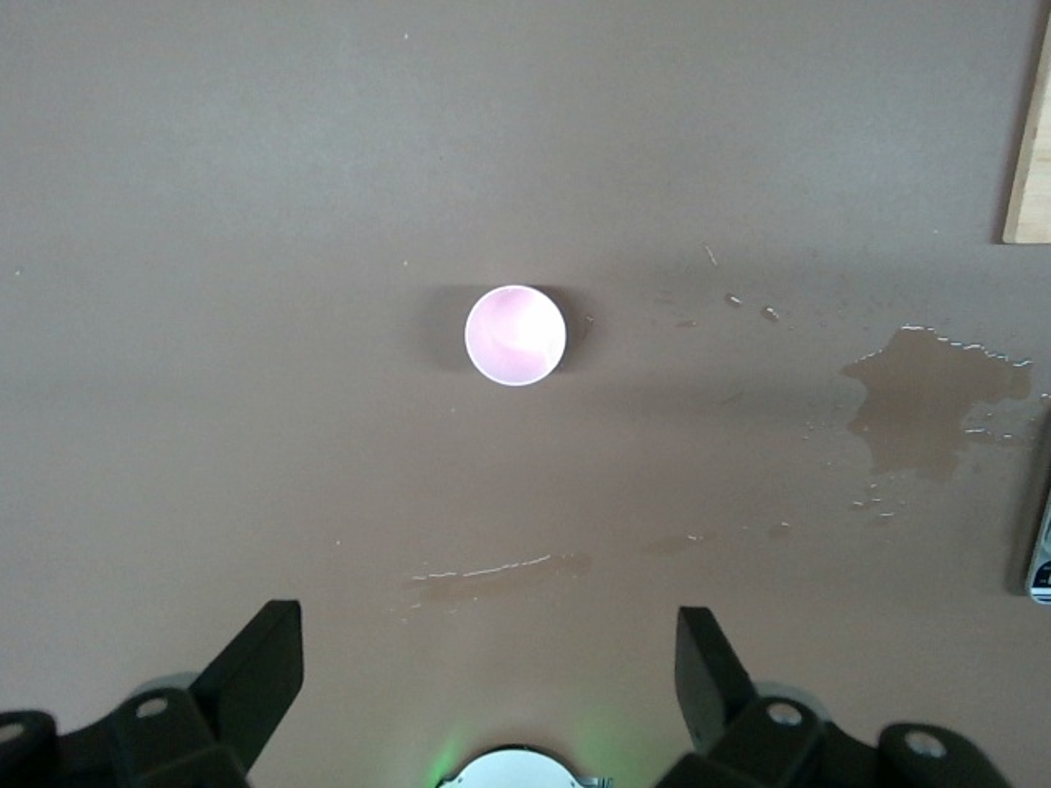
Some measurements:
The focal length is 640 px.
- Width across the pink cup near (516, 327), please. Reply in plain English.
- Measured across, the pink cup near (516, 327) comes to 8.1 cm.
